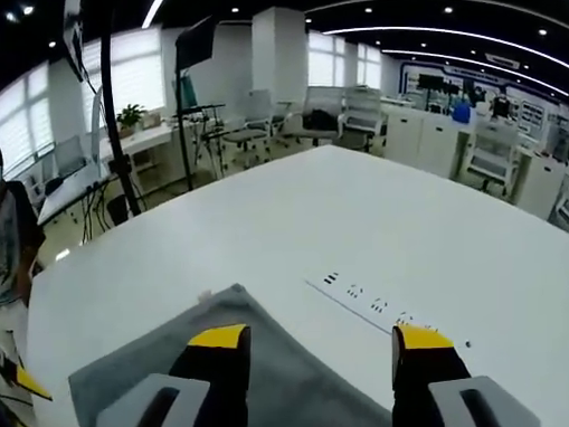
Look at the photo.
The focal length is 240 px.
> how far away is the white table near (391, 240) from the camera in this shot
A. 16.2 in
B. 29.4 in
A
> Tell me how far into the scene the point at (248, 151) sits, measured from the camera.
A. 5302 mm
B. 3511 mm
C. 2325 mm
B
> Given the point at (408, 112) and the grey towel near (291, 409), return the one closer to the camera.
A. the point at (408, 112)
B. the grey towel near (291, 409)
B
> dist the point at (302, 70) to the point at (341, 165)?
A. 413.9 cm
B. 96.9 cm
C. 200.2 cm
A
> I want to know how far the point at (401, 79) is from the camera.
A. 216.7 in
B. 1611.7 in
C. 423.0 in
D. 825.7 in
A
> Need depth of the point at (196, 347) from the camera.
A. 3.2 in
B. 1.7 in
A
